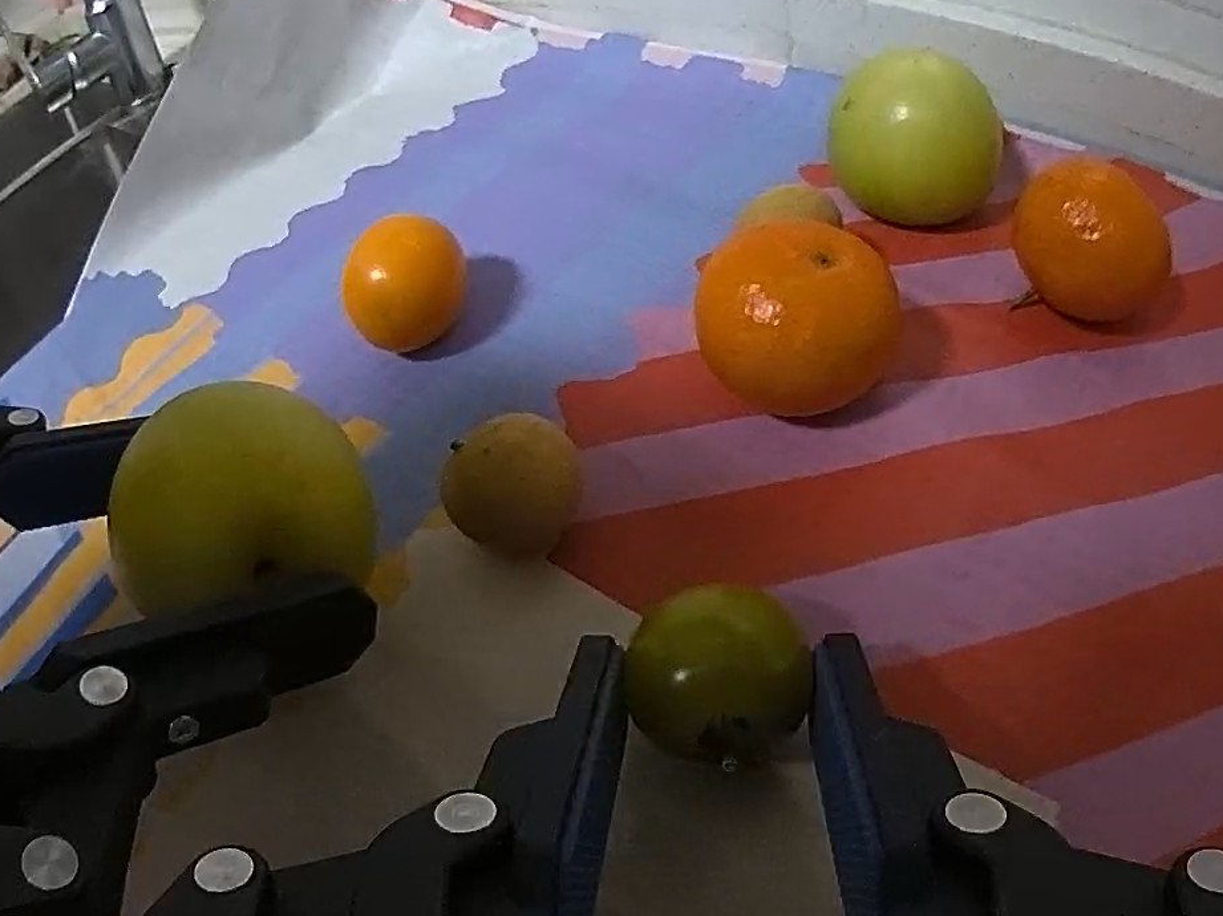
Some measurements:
- Would taping a card over the left half of the image leave the small orange seen at (797, 312) mostly uncovered?
- yes
- Should the camera swing left or right to bring the small orange seen at (797, 312) toward the centre of the view?
- right
